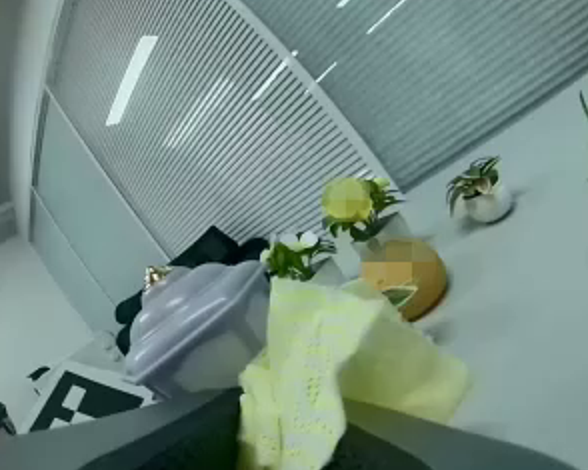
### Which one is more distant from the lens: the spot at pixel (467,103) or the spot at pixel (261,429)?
spot at pixel (467,103)

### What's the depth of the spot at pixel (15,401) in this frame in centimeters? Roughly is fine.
190

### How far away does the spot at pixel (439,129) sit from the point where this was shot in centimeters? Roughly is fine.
74

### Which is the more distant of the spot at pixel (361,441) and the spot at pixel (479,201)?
spot at pixel (479,201)

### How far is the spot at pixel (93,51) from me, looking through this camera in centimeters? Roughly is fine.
110

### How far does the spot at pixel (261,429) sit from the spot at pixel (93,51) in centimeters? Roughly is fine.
166

